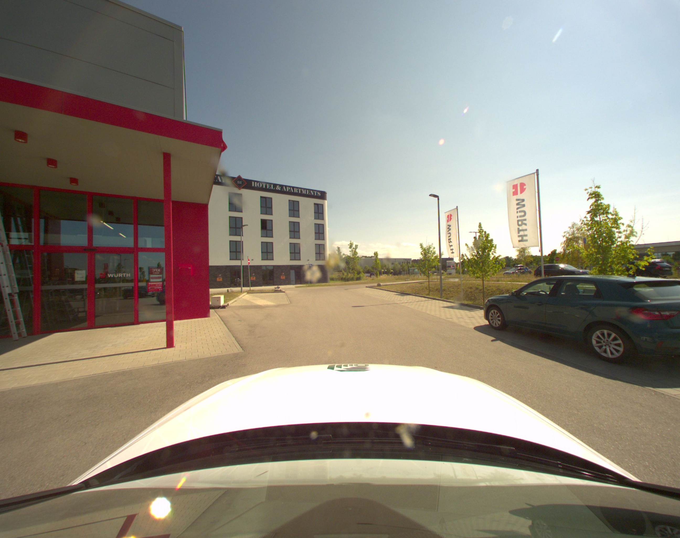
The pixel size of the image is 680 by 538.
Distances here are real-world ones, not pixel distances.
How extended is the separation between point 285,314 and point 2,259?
723 cm

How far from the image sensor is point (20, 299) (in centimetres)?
655

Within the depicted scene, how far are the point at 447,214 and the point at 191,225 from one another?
19.2m

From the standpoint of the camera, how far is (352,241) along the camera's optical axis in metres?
43.8

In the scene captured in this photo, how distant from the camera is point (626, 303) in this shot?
403 centimetres

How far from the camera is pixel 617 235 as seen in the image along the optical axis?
9212 mm

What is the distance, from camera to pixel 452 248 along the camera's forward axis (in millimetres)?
20916

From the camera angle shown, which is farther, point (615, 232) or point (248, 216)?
point (248, 216)

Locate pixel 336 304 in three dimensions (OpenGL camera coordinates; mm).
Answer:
(-434, -1808, -12733)

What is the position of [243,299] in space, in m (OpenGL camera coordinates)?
(-6.40, -1.99, -16.13)

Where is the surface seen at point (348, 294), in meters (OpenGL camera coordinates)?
(0.30, -2.01, -19.51)

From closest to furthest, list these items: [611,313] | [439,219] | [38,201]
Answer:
[611,313] < [38,201] < [439,219]

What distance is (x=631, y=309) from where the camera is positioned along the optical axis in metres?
3.96

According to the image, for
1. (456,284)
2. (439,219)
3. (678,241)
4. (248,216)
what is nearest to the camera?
(439,219)

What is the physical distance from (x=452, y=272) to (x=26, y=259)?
56.3m

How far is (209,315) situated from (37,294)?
438 cm

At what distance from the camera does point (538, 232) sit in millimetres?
13529

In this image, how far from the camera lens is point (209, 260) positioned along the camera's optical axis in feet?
29.9

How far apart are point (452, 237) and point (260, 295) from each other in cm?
1592

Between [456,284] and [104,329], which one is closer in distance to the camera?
[104,329]

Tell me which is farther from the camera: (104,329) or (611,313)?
(104,329)

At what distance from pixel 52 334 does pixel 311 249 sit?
32693 mm

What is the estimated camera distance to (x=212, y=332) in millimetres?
6573
